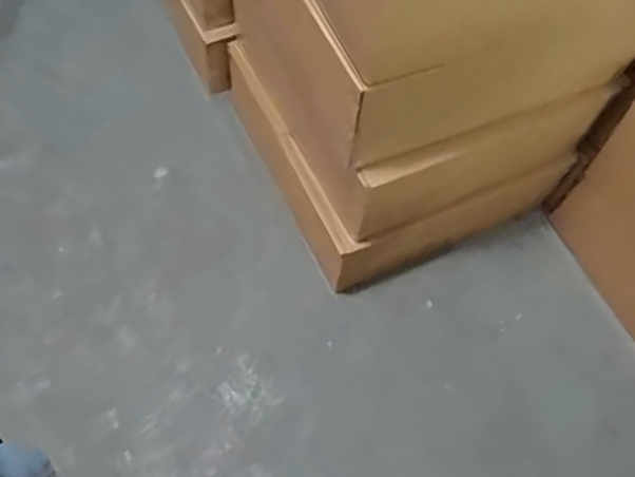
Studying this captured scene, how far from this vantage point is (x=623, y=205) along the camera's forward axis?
144.2 centimetres

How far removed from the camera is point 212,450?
4.278 feet

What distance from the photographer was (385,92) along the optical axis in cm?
95.3

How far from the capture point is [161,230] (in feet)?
5.048

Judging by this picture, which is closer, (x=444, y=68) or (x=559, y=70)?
(x=444, y=68)

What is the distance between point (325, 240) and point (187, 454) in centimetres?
55.8

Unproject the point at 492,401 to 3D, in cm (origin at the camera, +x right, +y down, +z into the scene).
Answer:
(38.1, 35.5, 135.6)

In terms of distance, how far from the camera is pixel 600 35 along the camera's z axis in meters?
1.091

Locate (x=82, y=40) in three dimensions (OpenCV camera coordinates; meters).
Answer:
(-0.672, -0.567, 1.781)

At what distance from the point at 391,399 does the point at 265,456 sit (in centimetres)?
29.6

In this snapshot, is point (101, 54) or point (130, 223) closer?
point (130, 223)

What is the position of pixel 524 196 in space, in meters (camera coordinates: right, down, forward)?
(0.493, -0.099, 1.478)

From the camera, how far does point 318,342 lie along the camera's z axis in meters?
1.411

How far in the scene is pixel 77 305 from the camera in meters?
1.444

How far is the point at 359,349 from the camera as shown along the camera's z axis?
1.410 m

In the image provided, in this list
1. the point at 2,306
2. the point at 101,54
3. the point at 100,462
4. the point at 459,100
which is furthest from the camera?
the point at 101,54

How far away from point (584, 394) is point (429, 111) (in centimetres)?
71.4

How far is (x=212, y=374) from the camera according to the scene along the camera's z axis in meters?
1.372

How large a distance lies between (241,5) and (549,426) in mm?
1180

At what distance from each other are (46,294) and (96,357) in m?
0.209

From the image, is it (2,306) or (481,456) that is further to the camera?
(2,306)

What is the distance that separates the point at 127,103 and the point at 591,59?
119.5cm

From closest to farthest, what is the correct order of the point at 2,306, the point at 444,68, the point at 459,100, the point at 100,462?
1. the point at 444,68
2. the point at 459,100
3. the point at 100,462
4. the point at 2,306
